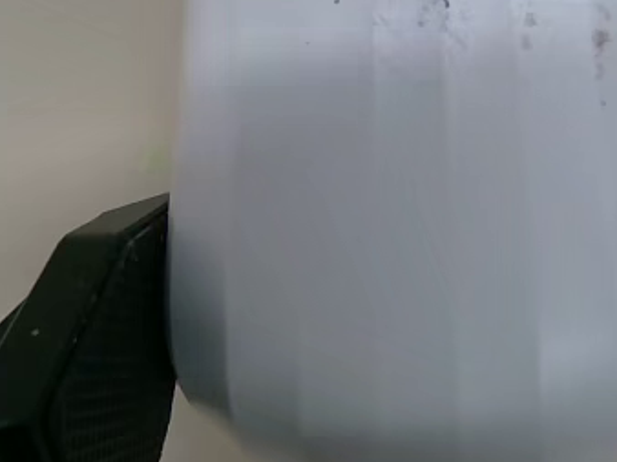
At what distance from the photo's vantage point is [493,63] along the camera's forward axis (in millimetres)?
76

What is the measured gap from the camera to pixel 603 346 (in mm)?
70

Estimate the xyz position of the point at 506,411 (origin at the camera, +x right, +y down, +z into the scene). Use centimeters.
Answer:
(1.9, 1.7, 6.9)

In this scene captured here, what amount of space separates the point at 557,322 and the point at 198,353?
37 mm

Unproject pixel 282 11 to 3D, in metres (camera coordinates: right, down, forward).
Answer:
(-0.003, -0.025, 0.082)

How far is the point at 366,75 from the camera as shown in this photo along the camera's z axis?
3.09 inches

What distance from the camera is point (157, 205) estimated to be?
9.1 centimetres

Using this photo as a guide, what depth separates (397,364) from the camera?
71 millimetres

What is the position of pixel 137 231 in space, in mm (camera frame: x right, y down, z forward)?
(-19, 0, 82)

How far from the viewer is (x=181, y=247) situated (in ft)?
0.269

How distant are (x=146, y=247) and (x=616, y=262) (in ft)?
0.166

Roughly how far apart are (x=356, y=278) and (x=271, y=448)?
0.019m

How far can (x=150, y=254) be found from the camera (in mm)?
83

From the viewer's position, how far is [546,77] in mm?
75

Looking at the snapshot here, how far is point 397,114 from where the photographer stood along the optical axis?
3.04 inches

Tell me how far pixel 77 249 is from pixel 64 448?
2.1 centimetres

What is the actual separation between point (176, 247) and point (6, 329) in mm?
21
